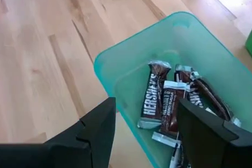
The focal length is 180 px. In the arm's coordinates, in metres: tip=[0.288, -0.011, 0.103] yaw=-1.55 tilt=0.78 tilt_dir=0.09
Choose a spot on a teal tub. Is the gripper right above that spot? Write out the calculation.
Teal tub: at (124, 68)
Spot straight below the gripper: (148, 131)
Error right in the image ≈ -0.030 m
Error up in the image ≈ 0.081 m
Image right, in the arm's axes = (cos(yaw), sin(yaw)) = (cos(-1.55), sin(-1.55)) = (0.021, -1.000)
Image up, in the arm's axes = (-sin(yaw), cos(yaw)) = (1.000, 0.021)
Move = error right × image right + error up × image up = -0.030 × (0.021, -1.000) + 0.081 × (1.000, 0.021) = (0.080, 0.032) m
Target = tip + move = (0.288, -0.011) + (0.080, 0.032) = (0.368, 0.021) m
Distance to move = √(0.080² + 0.032²) = 0.086 m
Lined up (within 0.02 m)? 0.086 ≥ 0.02, so no
